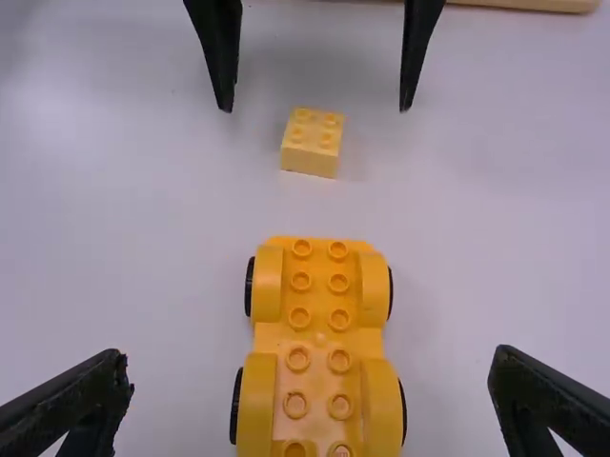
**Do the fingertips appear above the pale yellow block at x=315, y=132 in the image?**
No

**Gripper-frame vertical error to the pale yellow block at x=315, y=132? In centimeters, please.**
Up by 3.1cm

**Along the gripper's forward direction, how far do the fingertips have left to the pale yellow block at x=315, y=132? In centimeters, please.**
14.7cm

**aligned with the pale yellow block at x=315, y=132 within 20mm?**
No

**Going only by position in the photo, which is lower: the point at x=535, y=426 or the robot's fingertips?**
The point at x=535, y=426

